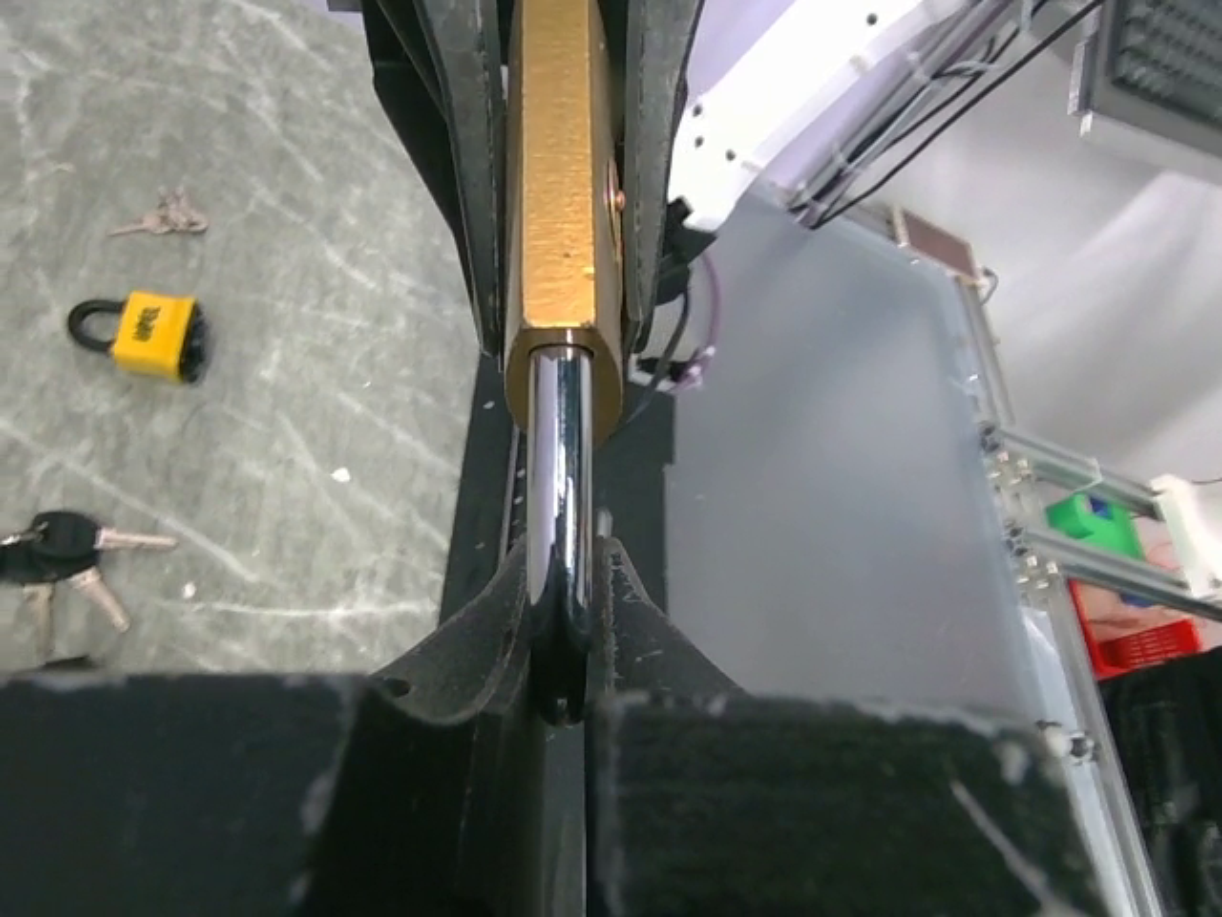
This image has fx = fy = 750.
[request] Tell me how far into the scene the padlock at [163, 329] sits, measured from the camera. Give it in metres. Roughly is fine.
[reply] 0.42 metres
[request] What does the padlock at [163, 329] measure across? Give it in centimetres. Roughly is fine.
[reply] 5 centimetres
